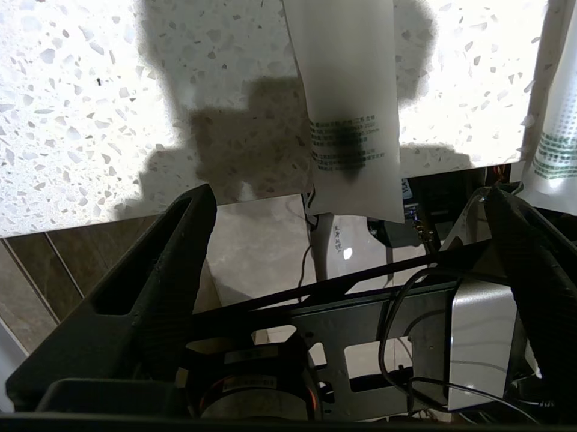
Could you work out the distance between the counter seen at (x=54, y=90) and the surface at (x=104, y=99)?

0.6 in

How far off is the counter seen at (x=54, y=90) from whoever took this picture?

5.2 in

how much further back is the surface at (x=213, y=154) compared to the surface at (x=396, y=25)

0.8 in

In this image, which is closer: the surface at (x=161, y=329) or the surface at (x=104, y=99)?

the surface at (x=161, y=329)

What's the z-distance of the surface at (x=225, y=110) from the camera?

5.4 in

